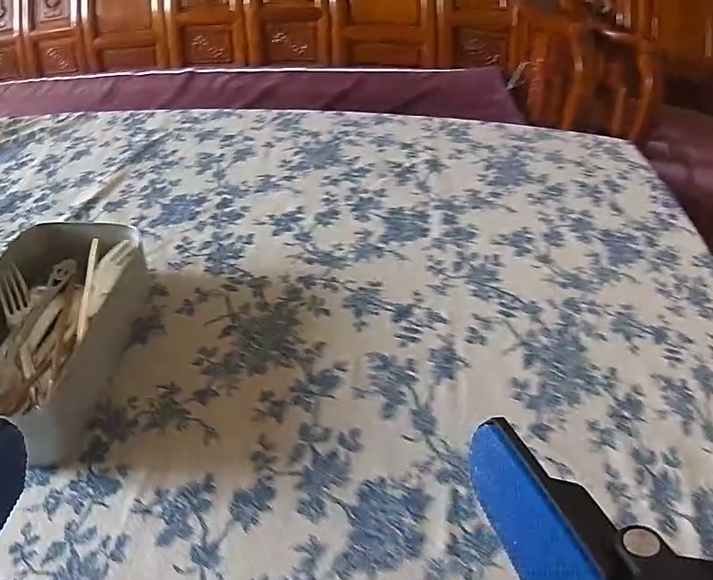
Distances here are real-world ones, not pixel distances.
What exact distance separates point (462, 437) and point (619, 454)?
11.4cm

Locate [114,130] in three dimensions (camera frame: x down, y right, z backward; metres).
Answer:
(-0.230, -0.341, -0.709)

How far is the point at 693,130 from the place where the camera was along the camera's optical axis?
1.05m

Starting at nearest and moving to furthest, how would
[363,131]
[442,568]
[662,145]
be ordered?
[442,568]
[363,131]
[662,145]

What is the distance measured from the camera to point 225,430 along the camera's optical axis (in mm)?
337

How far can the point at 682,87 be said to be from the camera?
1.21 m

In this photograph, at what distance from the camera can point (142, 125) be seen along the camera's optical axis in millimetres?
720

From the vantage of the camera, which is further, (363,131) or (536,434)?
(363,131)

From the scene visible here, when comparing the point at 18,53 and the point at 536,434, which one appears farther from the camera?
the point at 18,53

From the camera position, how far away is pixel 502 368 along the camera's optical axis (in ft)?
1.28

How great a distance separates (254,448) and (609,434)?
0.791ft

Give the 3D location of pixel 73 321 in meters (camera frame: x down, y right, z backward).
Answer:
(0.025, -0.212, -0.375)

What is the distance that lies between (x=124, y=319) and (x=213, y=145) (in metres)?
0.35

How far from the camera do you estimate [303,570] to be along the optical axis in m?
0.27

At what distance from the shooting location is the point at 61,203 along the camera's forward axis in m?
0.55

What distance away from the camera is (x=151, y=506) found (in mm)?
289

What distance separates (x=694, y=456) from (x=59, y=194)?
67.8cm

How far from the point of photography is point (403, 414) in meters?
0.36

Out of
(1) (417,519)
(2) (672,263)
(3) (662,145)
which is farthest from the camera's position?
(3) (662,145)

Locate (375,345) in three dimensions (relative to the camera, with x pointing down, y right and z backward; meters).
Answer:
(0.041, 0.015, -0.405)

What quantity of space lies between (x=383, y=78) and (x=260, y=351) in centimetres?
96.1

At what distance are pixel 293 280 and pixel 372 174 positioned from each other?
207mm
